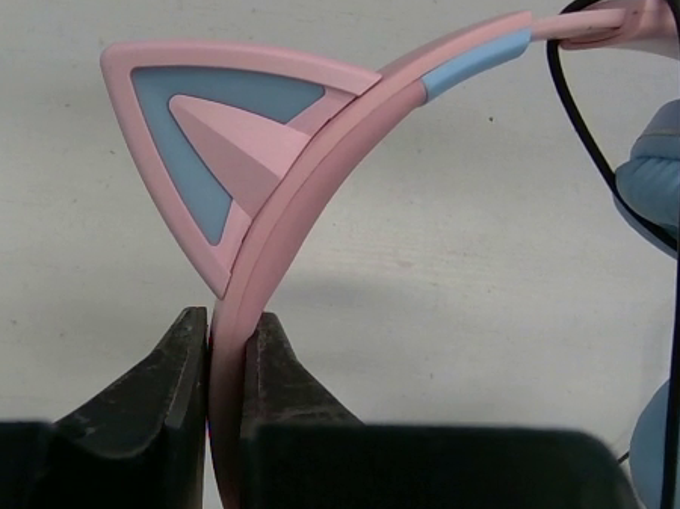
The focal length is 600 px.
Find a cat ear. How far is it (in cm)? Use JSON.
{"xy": [216, 117], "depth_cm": 11.9}
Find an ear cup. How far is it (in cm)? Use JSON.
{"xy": [650, 177], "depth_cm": 14.2}
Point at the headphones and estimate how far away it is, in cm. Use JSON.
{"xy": [244, 135], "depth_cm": 11.9}
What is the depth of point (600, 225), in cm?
42.2
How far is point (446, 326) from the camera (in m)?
0.411
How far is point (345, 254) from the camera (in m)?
0.415
